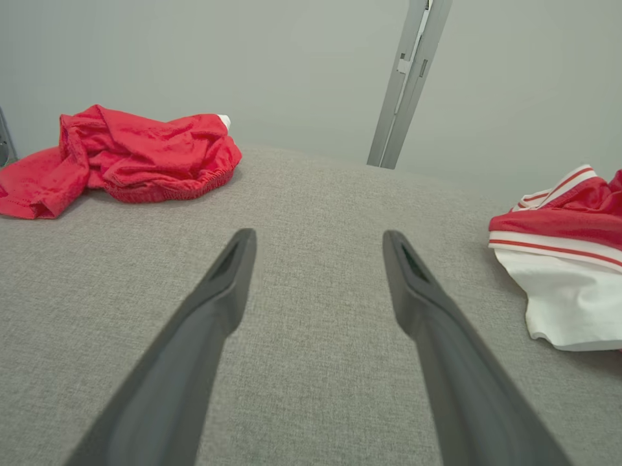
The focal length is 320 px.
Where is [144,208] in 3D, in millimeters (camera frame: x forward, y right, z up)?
(296, -158, 24)

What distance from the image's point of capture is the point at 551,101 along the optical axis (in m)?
0.669

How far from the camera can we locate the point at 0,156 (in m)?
0.794

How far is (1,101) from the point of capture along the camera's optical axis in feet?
2.518

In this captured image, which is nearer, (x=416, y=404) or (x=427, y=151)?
(x=416, y=404)

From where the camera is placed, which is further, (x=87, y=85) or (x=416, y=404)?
(x=87, y=85)

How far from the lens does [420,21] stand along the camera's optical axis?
2.001 ft

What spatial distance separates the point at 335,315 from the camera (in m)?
0.230

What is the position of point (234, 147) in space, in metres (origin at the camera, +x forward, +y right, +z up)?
(0.359, -0.087, 0.099)

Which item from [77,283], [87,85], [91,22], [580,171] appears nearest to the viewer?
[77,283]

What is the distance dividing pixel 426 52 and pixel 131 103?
69.2 cm

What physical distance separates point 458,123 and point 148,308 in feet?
2.426

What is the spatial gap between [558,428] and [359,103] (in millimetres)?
666

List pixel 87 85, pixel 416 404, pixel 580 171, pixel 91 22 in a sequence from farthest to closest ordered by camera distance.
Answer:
1. pixel 87 85
2. pixel 91 22
3. pixel 580 171
4. pixel 416 404

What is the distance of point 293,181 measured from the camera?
0.376 metres

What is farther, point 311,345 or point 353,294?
point 353,294

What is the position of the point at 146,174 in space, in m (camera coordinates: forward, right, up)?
(0.283, -0.150, 0.054)

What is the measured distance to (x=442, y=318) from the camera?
0.072 metres

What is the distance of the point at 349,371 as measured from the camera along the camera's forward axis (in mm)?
201

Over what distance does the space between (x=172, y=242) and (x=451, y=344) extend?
24.5cm

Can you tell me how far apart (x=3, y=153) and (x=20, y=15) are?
369 millimetres

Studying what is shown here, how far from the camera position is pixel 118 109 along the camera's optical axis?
0.758m
